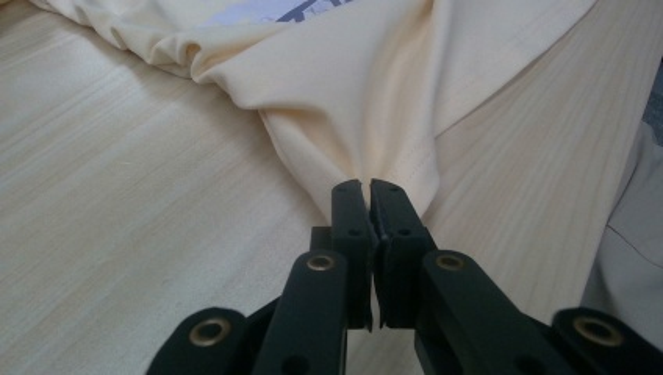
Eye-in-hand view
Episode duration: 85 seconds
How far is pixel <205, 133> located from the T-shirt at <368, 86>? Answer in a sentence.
I'd say 7.9 cm.
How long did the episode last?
The episode lasted 85 seconds.
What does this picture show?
A black two-fingered gripper is at the edge of a cream-coloured piece of fabric lying on a light wood-grain table.
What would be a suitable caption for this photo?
A black gripper meets cream cloth on a pale wooden table.
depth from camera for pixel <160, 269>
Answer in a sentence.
It's about 12.2 cm away.
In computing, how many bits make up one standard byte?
Eight bits
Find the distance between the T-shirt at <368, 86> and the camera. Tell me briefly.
Roughly 16.3 cm from the viewpoint.
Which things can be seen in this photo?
A black gripper, cream fabric with a partly visible print, a light wood-grain tabletop and some greyish cloth at the right edge.
